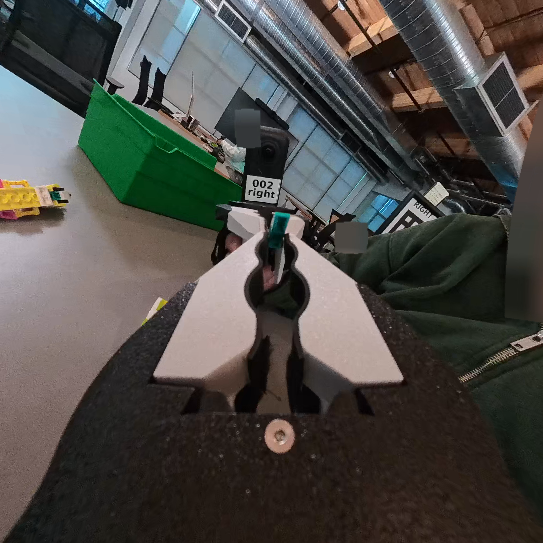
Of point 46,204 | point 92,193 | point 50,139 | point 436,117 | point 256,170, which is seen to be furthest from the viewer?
point 436,117

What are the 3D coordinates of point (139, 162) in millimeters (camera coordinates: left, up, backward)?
(167, 140, -318)

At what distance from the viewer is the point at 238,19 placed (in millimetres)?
4517

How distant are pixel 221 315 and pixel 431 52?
3357 millimetres

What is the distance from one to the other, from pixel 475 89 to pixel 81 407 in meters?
3.429

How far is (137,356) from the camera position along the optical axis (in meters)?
0.071

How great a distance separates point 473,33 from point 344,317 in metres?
4.319

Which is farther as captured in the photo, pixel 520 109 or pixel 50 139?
pixel 520 109

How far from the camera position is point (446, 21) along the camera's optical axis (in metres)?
2.021

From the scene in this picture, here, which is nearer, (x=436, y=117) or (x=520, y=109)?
(x=520, y=109)

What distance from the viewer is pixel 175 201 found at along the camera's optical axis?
39.0 cm

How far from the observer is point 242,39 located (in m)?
4.731

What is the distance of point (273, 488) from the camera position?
1.77 inches

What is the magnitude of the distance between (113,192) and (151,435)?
1.279 ft

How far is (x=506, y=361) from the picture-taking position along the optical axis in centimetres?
23.4

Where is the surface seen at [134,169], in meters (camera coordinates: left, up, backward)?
(0.176, 0.133, -0.323)

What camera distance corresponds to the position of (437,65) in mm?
2333

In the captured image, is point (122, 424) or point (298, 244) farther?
point (298, 244)

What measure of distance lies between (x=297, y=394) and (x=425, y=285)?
9.01 inches

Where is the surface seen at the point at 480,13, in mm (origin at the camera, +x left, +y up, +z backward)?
(-2193, 2703, -2480)

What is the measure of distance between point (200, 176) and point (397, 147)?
5.571m

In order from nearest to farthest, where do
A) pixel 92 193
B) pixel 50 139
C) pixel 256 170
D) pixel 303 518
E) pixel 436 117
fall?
pixel 303 518 < pixel 256 170 < pixel 92 193 < pixel 50 139 < pixel 436 117

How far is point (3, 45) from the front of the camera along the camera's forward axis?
1.397m
